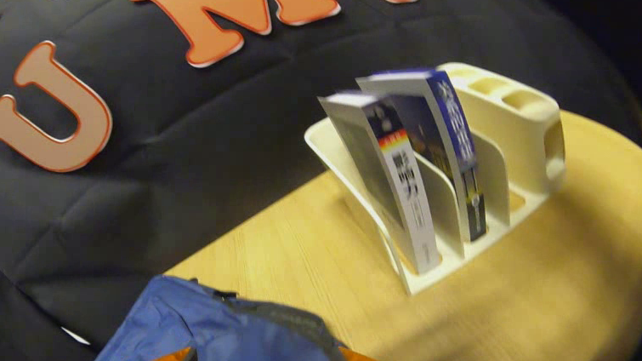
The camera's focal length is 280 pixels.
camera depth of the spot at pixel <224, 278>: 0.535 m.
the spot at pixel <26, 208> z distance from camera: 0.367 m.
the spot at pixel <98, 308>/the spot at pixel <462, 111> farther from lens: The spot at pixel <98, 308>.
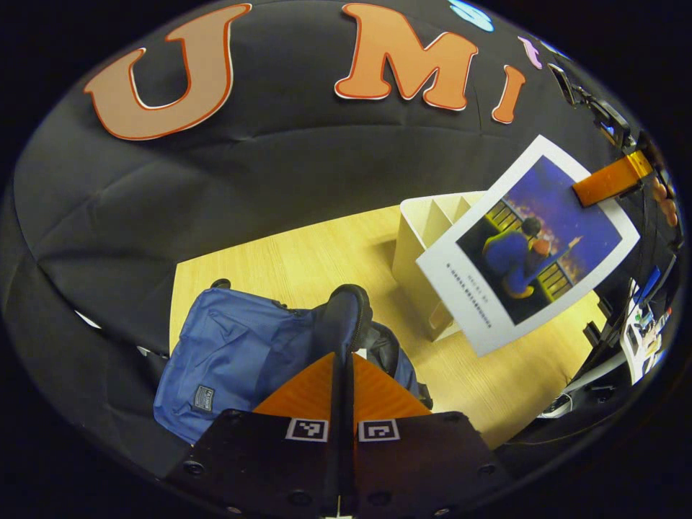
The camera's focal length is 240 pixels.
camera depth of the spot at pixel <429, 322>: 0.438 m.
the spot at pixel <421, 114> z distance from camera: 0.445 m.
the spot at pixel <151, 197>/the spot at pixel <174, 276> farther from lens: The spot at pixel <174, 276>.
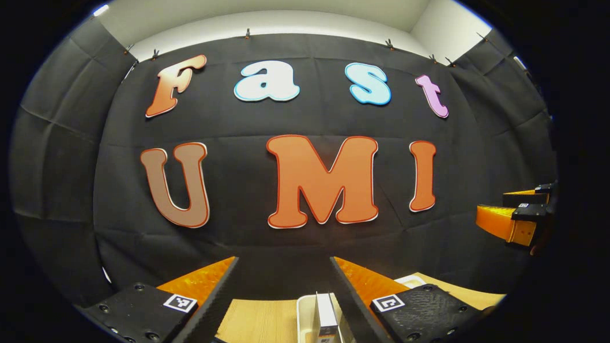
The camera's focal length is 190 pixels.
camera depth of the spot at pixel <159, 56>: 0.557 m.
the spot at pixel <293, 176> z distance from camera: 0.567 m.
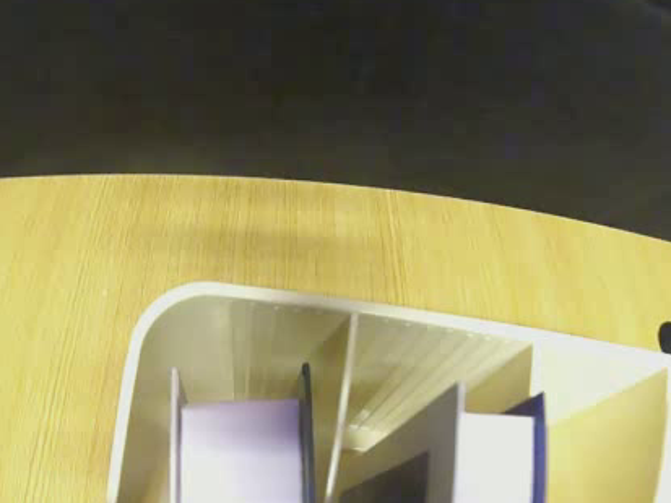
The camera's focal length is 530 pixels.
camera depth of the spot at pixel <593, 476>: 0.255 m.
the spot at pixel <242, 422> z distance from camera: 0.134 m.
